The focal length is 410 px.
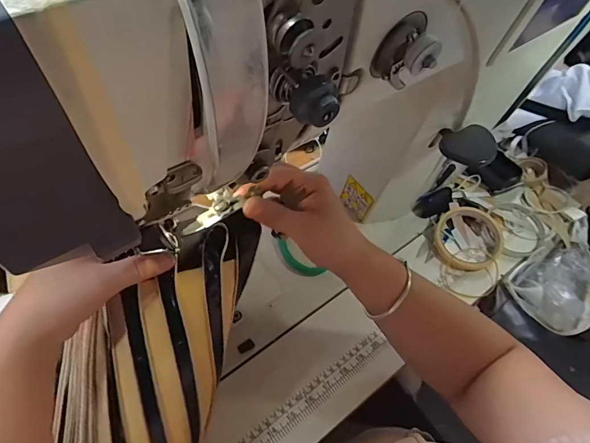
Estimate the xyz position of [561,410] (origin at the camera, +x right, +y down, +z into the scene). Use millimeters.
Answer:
(204, 144, 311)

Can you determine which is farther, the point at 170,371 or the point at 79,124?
the point at 170,371

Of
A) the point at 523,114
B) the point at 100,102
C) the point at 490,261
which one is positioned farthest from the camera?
the point at 523,114

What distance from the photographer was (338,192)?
58.2cm

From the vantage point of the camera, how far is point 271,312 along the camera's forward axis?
0.494 metres

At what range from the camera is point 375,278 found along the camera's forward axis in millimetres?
370

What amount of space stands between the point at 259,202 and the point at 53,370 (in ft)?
0.629

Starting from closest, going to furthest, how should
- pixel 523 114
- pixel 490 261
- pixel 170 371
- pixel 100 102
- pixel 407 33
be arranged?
1. pixel 100 102
2. pixel 407 33
3. pixel 170 371
4. pixel 490 261
5. pixel 523 114

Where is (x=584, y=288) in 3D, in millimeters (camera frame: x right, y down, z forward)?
(425, 99, 598)

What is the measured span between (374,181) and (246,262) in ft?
0.765

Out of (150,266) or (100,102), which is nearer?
(100,102)

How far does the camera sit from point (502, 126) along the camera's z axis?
0.673 meters

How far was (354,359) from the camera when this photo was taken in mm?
473

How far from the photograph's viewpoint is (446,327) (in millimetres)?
373

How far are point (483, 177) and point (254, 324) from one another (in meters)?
0.401

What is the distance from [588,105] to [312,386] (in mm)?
559

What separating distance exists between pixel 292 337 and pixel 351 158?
23.6 centimetres

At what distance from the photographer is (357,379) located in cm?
46.1

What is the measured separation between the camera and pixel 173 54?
148 millimetres

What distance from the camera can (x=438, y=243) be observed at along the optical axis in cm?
55.4

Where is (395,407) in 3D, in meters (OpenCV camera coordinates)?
(0.147, 0.273, 0.597)

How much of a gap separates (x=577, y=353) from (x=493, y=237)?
1175mm

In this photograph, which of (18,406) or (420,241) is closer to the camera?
(18,406)
